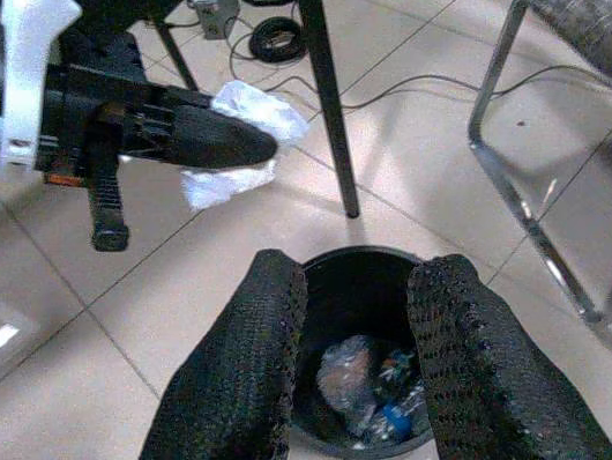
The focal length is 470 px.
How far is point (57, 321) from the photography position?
892 mm

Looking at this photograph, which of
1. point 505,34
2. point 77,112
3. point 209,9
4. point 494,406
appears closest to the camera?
point 494,406

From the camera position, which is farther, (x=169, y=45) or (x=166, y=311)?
(x=169, y=45)

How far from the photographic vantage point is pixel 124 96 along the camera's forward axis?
0.201m

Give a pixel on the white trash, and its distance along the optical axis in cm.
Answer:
(246, 112), 23.3 cm

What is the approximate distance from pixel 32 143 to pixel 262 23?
118.9 cm

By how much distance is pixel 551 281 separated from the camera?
758mm

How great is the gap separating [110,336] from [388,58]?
87.1 centimetres

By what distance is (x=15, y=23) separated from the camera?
17.3cm

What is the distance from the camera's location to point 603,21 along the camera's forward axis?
1.641 ft

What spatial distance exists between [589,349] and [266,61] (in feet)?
3.181

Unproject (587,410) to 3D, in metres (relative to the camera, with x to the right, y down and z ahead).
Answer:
(0.038, 0.025, 0.061)

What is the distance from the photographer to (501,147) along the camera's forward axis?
928 millimetres

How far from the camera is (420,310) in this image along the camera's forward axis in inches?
3.86

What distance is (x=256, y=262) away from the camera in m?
0.093

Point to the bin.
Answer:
(355,254)

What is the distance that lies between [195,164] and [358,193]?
0.715 metres

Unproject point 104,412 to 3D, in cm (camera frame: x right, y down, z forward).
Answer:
(-33.1, 30.0, 77.8)

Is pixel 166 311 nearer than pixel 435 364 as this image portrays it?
No
